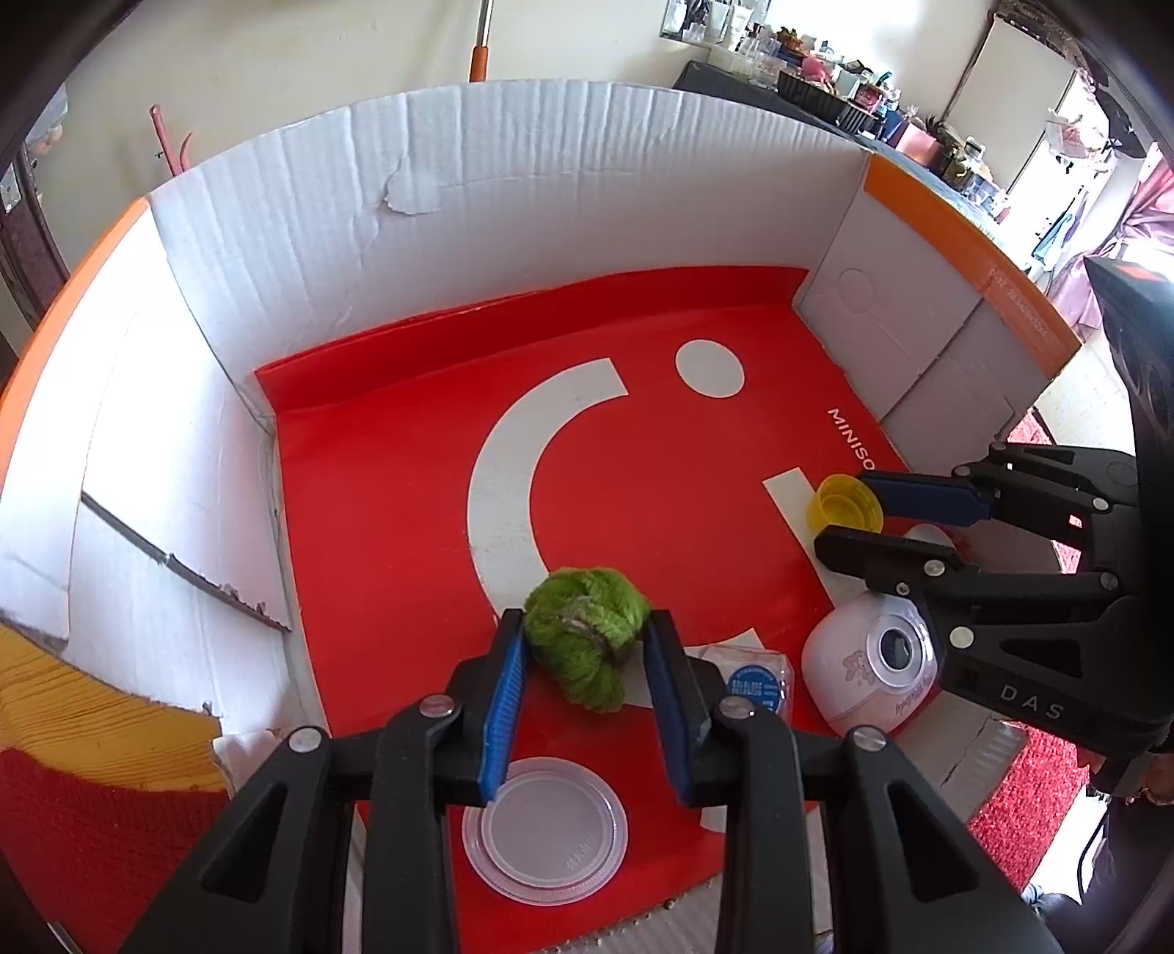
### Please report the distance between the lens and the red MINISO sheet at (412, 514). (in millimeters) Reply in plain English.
Looking through the camera, the red MINISO sheet at (412, 514) is about 139mm away.

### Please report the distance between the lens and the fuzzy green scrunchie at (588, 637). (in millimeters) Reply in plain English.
Looking through the camera, the fuzzy green scrunchie at (588, 637) is about 107mm away.

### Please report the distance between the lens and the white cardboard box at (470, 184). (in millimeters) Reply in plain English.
Looking through the camera, the white cardboard box at (470, 184) is about 109mm away.

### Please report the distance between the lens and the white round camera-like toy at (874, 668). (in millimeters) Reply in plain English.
Looking through the camera, the white round camera-like toy at (874, 668) is about 108mm away.

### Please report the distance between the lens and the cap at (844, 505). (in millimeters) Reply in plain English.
Looking through the camera, the cap at (844, 505) is about 153mm away.

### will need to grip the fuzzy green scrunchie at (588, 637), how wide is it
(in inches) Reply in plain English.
The real width of the fuzzy green scrunchie at (588, 637) is roughly 1.1in.

